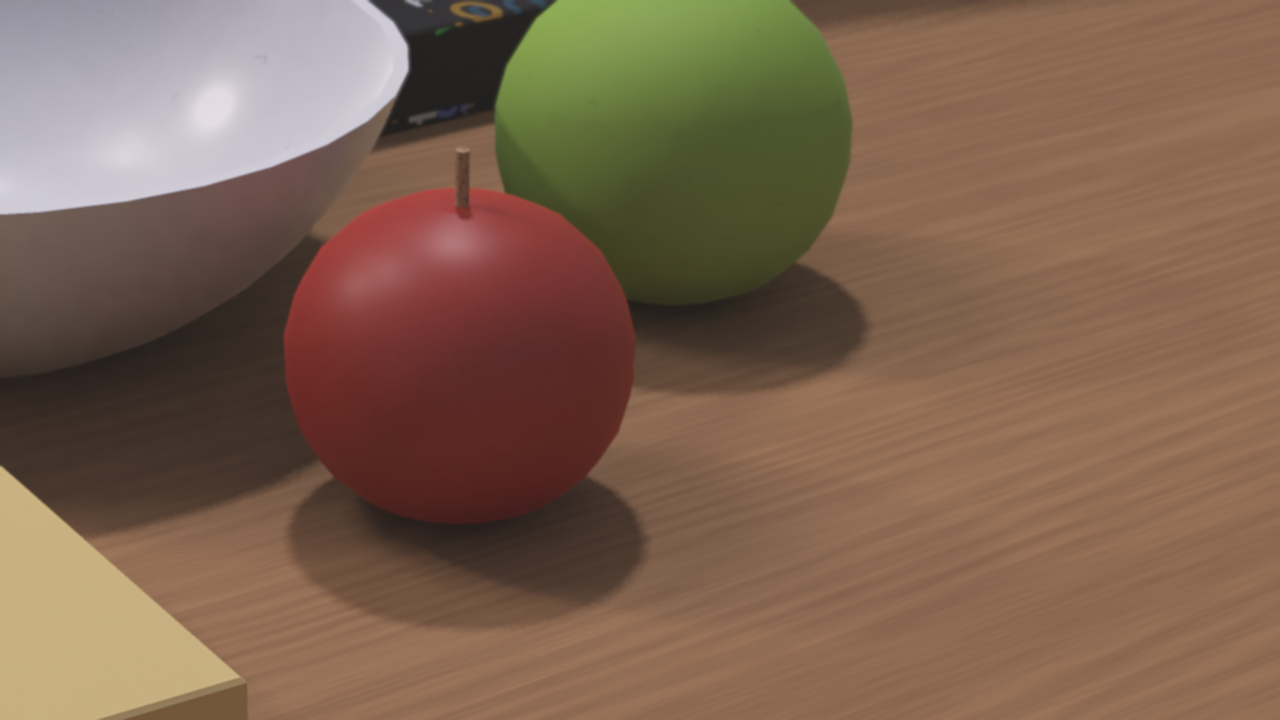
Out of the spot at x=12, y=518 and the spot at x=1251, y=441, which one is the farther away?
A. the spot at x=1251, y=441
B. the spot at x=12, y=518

A. the spot at x=1251, y=441

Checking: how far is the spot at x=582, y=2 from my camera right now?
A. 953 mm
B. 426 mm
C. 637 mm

C. 637 mm

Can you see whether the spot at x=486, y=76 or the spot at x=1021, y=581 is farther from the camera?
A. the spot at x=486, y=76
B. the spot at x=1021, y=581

A. the spot at x=486, y=76

